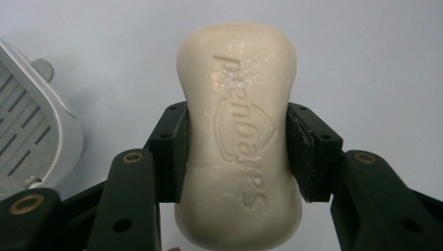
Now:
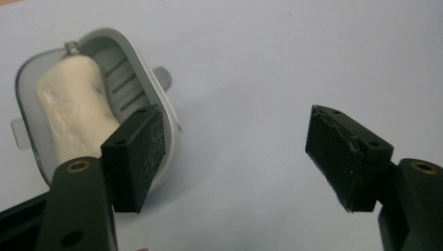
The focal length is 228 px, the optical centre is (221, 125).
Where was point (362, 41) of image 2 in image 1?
out of view
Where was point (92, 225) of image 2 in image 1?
on the gripper
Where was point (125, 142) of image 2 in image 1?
on the gripper
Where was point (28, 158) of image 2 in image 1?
out of view
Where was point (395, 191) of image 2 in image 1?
on the gripper
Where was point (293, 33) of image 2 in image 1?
out of view
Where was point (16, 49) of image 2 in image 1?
out of view
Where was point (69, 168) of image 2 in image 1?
on the gripper
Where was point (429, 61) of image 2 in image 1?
out of view
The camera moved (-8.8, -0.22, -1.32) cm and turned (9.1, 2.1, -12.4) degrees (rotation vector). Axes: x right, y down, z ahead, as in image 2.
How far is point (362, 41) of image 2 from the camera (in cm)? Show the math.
Same point in image 1: out of view, so can't triangulate
Depth: about 26.7 cm
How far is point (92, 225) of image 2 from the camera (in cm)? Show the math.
Same point in image 1: it moves with the camera, so can't triangulate
Depth: about 5.2 cm
